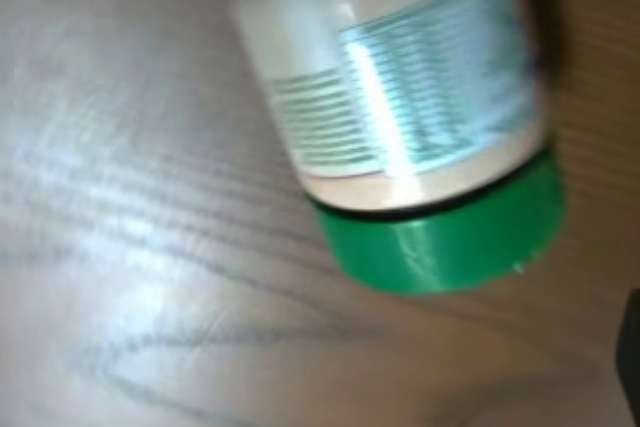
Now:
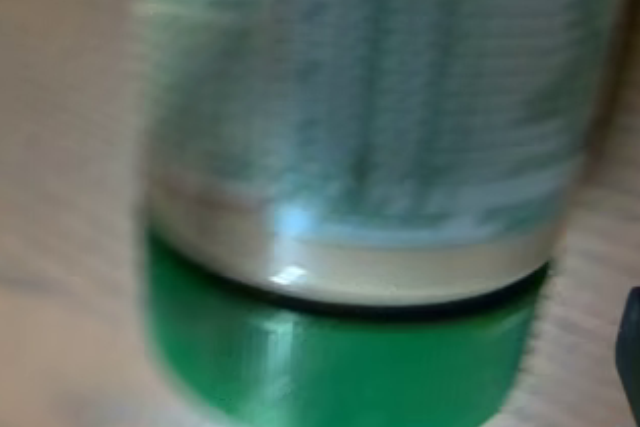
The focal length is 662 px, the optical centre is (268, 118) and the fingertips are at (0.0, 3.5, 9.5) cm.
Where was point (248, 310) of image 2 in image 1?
[396, 225]
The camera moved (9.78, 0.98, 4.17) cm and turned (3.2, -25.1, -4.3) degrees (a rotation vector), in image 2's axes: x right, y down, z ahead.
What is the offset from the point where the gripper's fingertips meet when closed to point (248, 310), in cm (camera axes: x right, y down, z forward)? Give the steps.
In image 1: (396, 225)
Lens distortion: small
With the camera's turn undone = (396, 225) rotated by (-3.2, 25.1, 4.3) degrees = (741, 315)
Disparity in x = 741 - 248 = 493 px
Pixels from centre = 741 - 268 = 473 px
Depth = (focal length · move right - pixels from centre · move ahead) / disparity = (662 · 9.78 - 473 · 4.17) / 493 = (6474.36 - 1972.41) / 493 = 4501.95 / 493 = 9.1 cm
Right of the camera = (x - centre x) · depth / focal length = (248 - 268) · 9.1 / 662 = -0.3 cm
Down from the camera = (y - centre y) · depth / focal length = (310 - 118) · 9.1 / 662 = 2.6 cm
Offset = (right, down, depth) - fingertips = (-0.3, 2.6, 9.1) - (0.0, 3.5, 9.5) = (-0.3, -0.9, -0.4) cm
Would the fingertips close on that exact spot? yes
